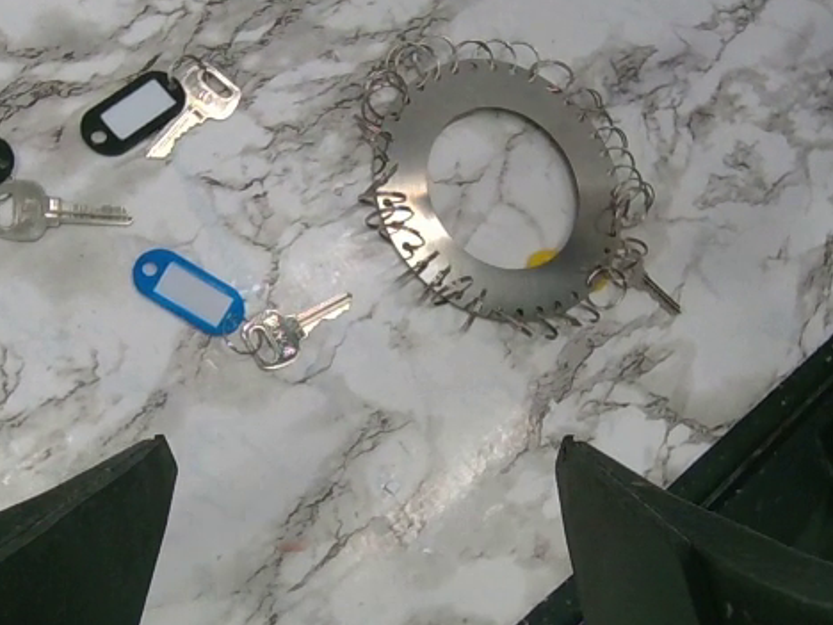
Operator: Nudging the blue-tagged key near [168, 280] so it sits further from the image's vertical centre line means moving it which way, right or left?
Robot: left
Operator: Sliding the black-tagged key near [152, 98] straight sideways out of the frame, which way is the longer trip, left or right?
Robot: right
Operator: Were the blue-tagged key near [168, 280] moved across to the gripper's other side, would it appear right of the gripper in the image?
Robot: yes
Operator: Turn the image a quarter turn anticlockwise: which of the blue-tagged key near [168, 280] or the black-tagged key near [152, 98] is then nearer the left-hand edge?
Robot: the black-tagged key
